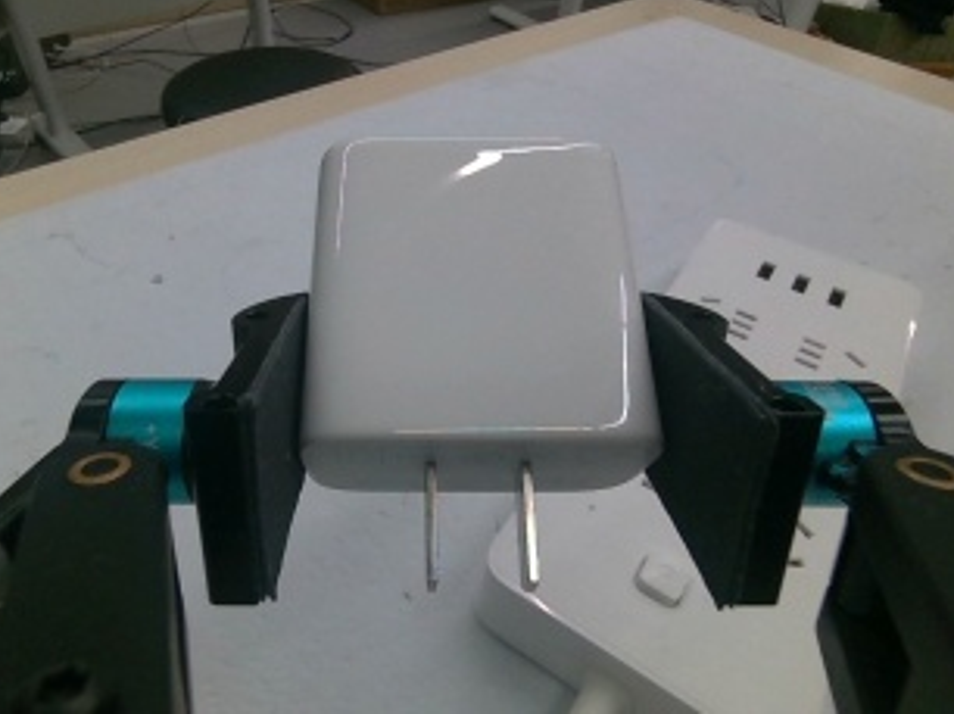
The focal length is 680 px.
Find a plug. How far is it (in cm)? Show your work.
Location: (481, 385)
Opposite edges: (307, 364), (646, 364)
Span in pixels = 646 - 307 = 339 px
Real span ≈ 4.7 cm
Distance from the camera = focal length × real span / span in pixels = 680 × 4.7 / 339 = 9.4 cm
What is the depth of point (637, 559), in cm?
18.6
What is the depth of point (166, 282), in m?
0.313
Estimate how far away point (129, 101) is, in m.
1.865
